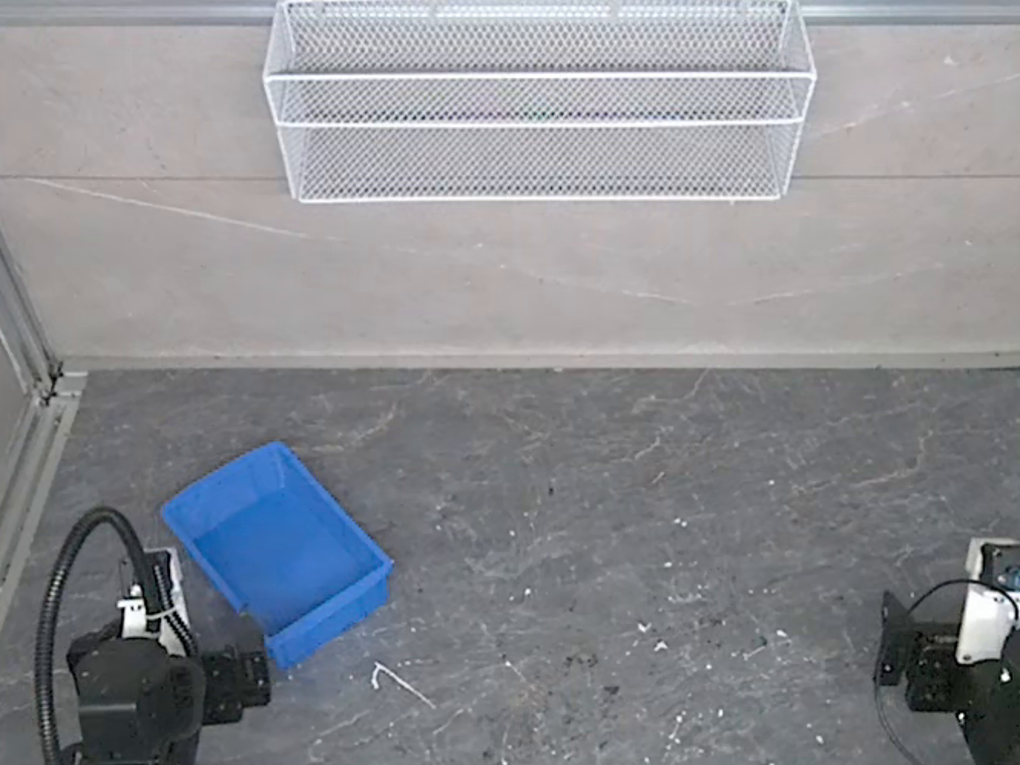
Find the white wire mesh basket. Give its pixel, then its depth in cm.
(735, 118), 90.1 cm
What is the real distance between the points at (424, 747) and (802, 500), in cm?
45.3
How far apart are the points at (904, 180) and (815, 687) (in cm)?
49.8
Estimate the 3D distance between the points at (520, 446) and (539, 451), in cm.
2.0
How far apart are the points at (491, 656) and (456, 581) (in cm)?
8.8
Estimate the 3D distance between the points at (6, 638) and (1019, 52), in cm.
105.3
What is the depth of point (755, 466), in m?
1.149
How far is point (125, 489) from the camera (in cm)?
112.8
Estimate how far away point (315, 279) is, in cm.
119.0
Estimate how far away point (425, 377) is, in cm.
123.1
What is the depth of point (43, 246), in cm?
115.5
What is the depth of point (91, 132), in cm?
105.3
